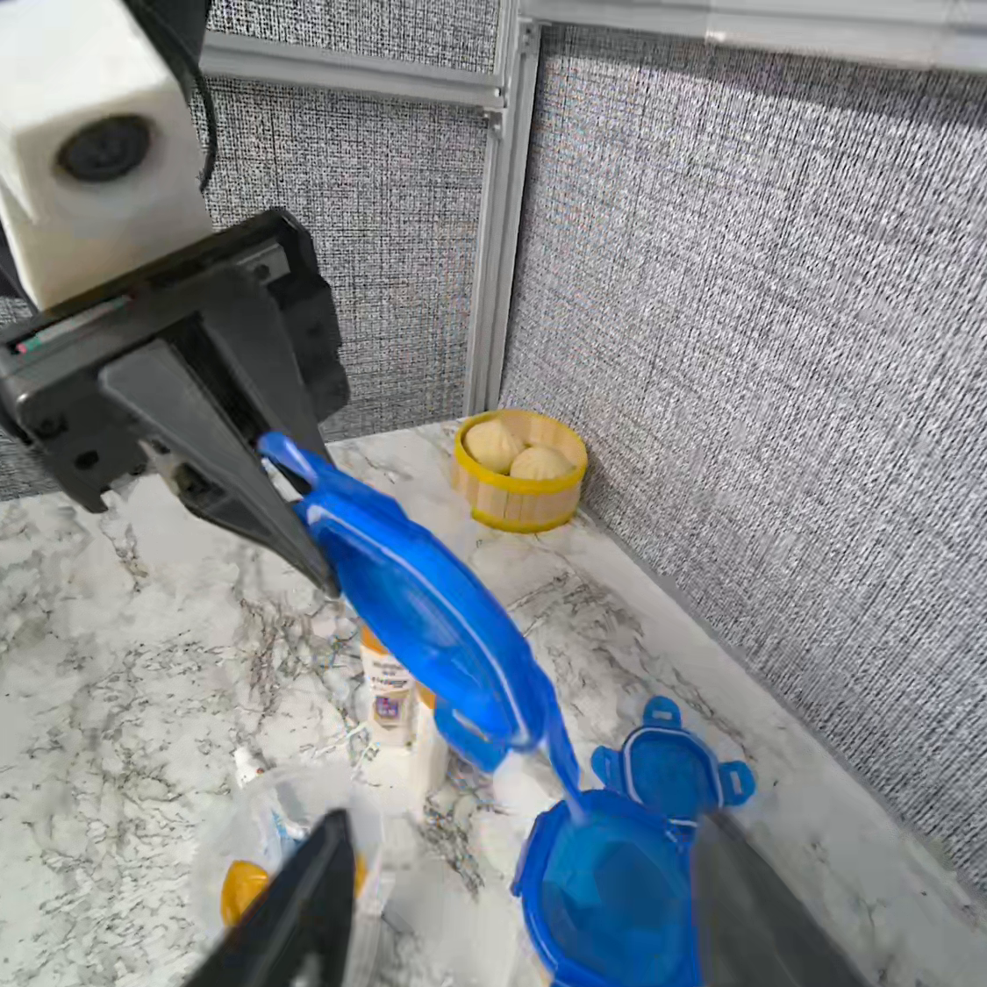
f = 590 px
remaining end effector advance to the lid near (604,871)? (in centimetres)
~11.8cm
am i left of the lid near (604,871)
Yes or no?
yes
Which way, up or down in its own camera frame, should the end effector shift to point directly at the lid near (604,871)?
down
